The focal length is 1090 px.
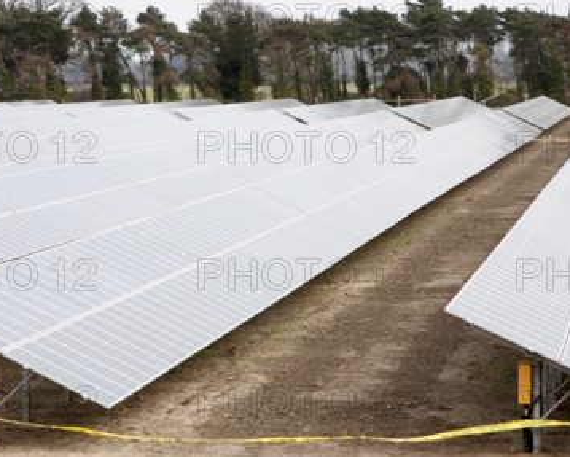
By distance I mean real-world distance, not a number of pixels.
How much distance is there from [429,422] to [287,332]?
17.3ft

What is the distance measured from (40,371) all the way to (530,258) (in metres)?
7.97

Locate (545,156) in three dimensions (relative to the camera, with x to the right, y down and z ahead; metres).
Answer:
(11.63, -3.21, 48.36)

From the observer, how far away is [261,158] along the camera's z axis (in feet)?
103

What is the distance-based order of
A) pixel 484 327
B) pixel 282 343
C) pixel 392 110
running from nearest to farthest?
pixel 484 327 < pixel 282 343 < pixel 392 110

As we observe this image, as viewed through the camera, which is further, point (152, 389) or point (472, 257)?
point (472, 257)

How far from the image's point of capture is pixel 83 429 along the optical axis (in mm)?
14431

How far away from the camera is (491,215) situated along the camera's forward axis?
104ft

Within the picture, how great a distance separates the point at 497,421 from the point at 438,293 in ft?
24.4

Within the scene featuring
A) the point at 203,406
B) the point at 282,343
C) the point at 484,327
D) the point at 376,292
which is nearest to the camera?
the point at 484,327

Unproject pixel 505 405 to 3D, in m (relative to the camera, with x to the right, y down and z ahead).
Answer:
(3.02, 2.43, 14.81)

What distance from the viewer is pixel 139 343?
1489cm

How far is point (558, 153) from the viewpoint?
49.6m

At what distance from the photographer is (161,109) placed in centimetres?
5730

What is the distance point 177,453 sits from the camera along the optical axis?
531 inches

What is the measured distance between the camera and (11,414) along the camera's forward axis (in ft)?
49.9

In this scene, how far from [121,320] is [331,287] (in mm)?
7784

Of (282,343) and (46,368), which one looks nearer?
(46,368)

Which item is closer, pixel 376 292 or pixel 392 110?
pixel 376 292

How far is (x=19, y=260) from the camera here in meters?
16.6

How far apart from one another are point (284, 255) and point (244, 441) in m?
7.70

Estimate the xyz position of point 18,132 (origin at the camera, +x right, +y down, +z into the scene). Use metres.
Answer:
(-7.81, -2.80, 32.76)

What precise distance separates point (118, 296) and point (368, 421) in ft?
13.9
